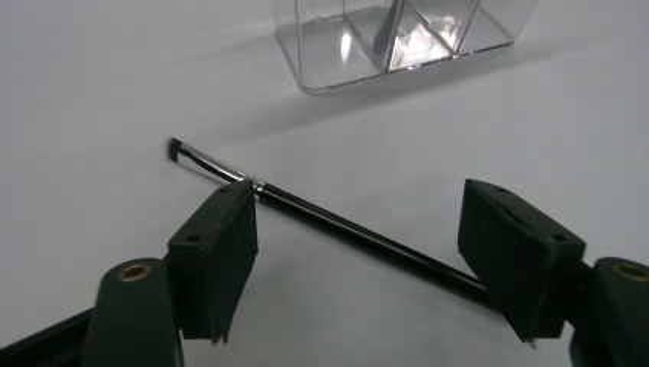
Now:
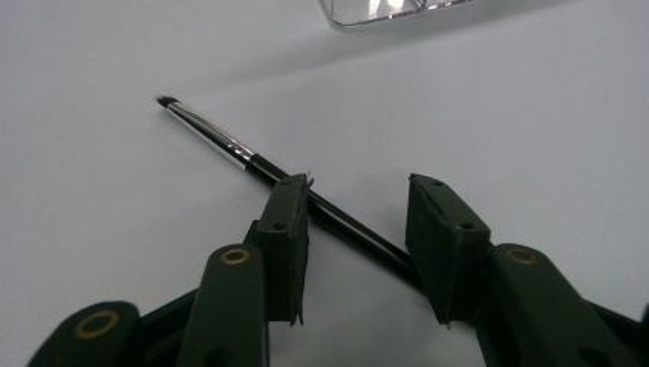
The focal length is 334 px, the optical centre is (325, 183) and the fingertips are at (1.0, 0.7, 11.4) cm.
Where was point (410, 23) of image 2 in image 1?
[375, 86]
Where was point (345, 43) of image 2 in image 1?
[314, 106]
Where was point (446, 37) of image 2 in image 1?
[408, 99]
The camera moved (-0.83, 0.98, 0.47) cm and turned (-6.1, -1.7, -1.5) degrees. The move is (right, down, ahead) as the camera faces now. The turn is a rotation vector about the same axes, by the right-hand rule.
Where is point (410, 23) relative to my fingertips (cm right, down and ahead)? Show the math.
In image 1: (375, 86)
Lens distortion: small
Without the rotation = (375, 86) rotated by (6.1, 1.7, 1.5) degrees = (390, 47)
Disparity in y = 47 - 23 = 24 px
Pixels from centre = 47 - 183 = -136 px
Depth = (focal length * move down - pixels from centre * move ahead) / disparity = (334 * 0.98 - (-136) * 0.47) / 24 = (327.32 - (-63.92)) / 24 = 391.24 / 24 = 16.3 cm
Right of the camera = (x - centre x) * depth / focal length = (410 - 325) * 16.3 / 334 = 4.1 cm
Down from the camera = (y - centre y) * depth / focal length = (23 - 183) * 16.3 / 334 = -7.8 cm
From the fingertips = (right, down, depth) - fingertips = (4.1, -7.8, 16.3) - (1.0, 0.7, 11.4) = (3.1, -8.5, 4.9) cm
Between the fingers? no
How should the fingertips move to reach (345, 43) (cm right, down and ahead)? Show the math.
In image 1: (314, 106)
Lens distortion: small
Without the rotation = (314, 106) rotated by (6.1, 1.7, 1.5) degrees = (326, 67)
Disparity in y = 67 - 43 = 24 px
Pixels from centre = 67 - 183 = -116 px
Depth = (focal length * move down - pixels from centre * move ahead) / disparity = (334 * 0.98 - (-116) * 0.47) / 24 = (327.32 - (-54.52)) / 24 = 381.84 / 24 = 15.9 cm
Right of the camera = (x - centre x) * depth / focal length = (345 - 325) * 15.9 / 334 = 1.0 cm
Down from the camera = (y - centre y) * depth / focal length = (43 - 183) * 15.9 / 334 = -6.7 cm
From the fingertips = (right, down, depth) - fingertips = (1.0, -6.7, 15.9) - (1.0, 0.7, 11.4) = (0.0, -7.4, 4.5) cm
Between the fingers? no
